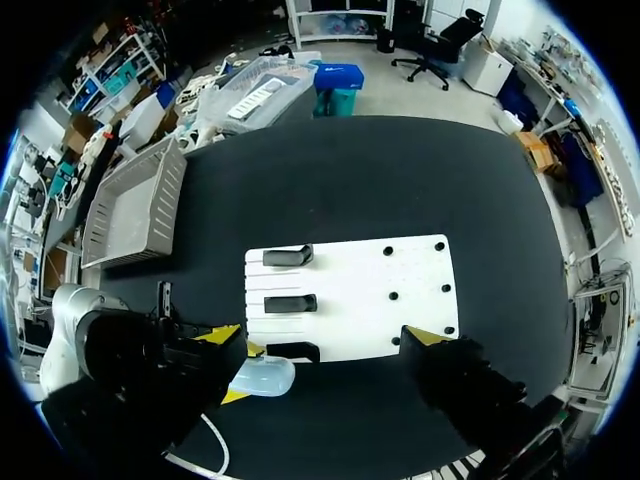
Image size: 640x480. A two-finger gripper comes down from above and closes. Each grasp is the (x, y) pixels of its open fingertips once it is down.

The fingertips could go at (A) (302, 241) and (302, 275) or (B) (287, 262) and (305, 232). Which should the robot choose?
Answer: A

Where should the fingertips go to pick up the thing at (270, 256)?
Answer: [[290, 245], [291, 275]]

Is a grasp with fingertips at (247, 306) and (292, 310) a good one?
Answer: No

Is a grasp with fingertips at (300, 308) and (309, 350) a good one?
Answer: No

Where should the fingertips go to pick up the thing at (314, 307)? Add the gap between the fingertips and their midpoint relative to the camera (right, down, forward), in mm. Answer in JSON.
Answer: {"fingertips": [[292, 288], [294, 320]], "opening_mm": 42, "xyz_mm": [-40, 69, 263]}

